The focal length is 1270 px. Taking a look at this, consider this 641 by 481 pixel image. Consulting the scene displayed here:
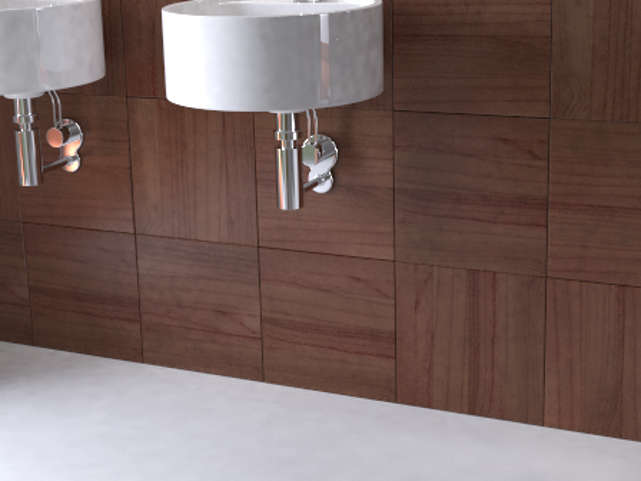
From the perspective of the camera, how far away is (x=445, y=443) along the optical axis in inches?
100

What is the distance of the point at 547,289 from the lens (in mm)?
2523

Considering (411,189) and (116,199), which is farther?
(116,199)

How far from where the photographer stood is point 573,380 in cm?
255

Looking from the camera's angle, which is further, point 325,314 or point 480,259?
point 325,314

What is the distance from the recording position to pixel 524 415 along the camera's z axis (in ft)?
8.59

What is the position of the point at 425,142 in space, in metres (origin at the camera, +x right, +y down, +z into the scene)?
(0.21, -0.20, 2.54)

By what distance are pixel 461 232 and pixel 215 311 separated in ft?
2.04

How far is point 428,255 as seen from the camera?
8.56 feet

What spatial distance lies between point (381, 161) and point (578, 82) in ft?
1.43

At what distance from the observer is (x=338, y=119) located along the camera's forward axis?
261 centimetres

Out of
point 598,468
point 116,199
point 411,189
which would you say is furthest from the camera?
point 116,199

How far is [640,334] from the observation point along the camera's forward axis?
2.47 m

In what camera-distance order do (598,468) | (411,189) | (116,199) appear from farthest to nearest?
(116,199)
(411,189)
(598,468)

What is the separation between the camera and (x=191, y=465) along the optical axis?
2.47m

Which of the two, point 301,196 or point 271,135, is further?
point 271,135

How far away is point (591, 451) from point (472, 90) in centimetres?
74

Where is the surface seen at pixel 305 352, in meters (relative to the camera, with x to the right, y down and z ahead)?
(-0.03, 0.25, 2.79)

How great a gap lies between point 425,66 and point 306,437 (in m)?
0.78

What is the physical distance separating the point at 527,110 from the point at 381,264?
455mm

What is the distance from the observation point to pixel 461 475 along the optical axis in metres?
2.41

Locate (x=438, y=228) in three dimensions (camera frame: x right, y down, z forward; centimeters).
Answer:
(24, -3, 258)

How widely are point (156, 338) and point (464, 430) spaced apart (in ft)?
2.53
